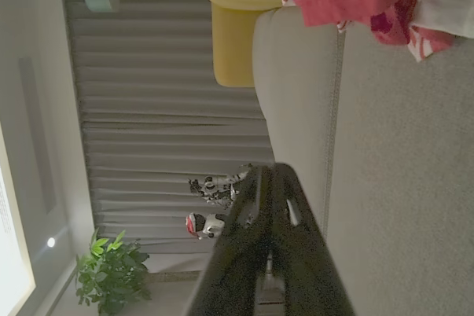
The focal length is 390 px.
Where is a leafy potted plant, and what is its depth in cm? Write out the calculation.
Pixel: (111, 274)
Opposite edges: (78, 301), (140, 251)
Apparent span = √((140 − 78)² + (301 − 251)²) = 80 px
Actual span ≈ 68.4 cm
Distance from the camera = focal length × actual span ÷ apparent span = 390 × 68.4 ÷ 80 = 333.5 cm
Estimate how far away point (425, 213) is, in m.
0.231
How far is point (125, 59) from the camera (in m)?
3.771
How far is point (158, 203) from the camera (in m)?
4.242
